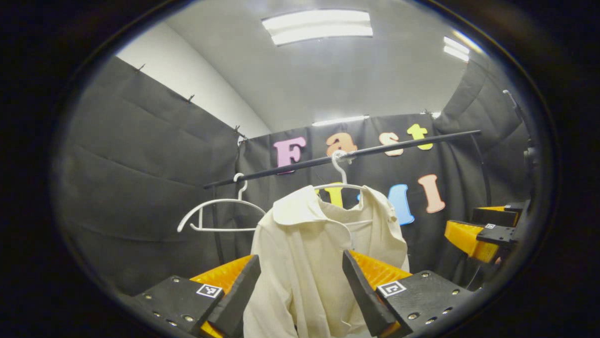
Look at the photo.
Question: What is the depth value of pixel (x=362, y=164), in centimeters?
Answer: about 105.2 cm

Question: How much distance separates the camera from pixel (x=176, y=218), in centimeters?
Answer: about 67.6 cm

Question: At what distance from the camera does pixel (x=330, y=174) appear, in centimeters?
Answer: about 118.1 cm

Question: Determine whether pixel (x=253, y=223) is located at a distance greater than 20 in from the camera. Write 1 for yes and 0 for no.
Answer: 1

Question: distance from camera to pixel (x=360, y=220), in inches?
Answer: about 14.2 in

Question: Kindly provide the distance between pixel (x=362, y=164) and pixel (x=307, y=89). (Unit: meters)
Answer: about 2.081 m

